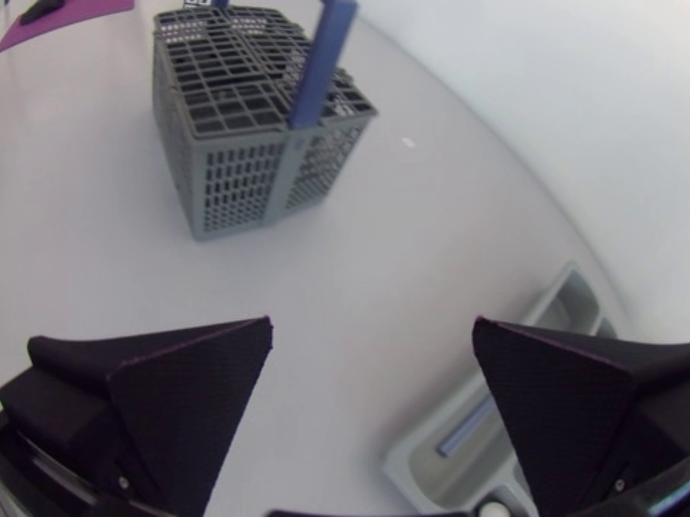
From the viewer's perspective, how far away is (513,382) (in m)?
0.072

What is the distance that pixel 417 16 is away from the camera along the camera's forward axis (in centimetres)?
59.2

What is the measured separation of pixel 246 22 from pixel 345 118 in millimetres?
172

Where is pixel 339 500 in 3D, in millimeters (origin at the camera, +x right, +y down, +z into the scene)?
(-9, 185, 200)

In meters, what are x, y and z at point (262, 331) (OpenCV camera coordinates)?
(-0.025, 0.022, 0.094)

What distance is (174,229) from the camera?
261 millimetres

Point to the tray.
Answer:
(551,308)

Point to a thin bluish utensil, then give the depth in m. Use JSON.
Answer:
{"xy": [465, 425], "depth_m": 0.257}

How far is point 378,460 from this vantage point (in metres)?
0.226

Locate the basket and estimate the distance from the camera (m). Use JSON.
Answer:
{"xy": [249, 121], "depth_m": 0.190}

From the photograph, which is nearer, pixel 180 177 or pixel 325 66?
pixel 325 66

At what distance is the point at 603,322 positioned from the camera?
0.337 meters

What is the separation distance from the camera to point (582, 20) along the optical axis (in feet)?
1.138

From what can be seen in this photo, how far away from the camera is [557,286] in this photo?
0.323 m

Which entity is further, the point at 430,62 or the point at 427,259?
the point at 430,62

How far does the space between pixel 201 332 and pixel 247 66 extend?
225 mm

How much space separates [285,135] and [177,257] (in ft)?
0.456

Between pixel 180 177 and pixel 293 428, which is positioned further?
pixel 180 177

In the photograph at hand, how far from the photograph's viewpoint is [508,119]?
1.852 ft

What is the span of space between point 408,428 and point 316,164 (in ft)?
0.767
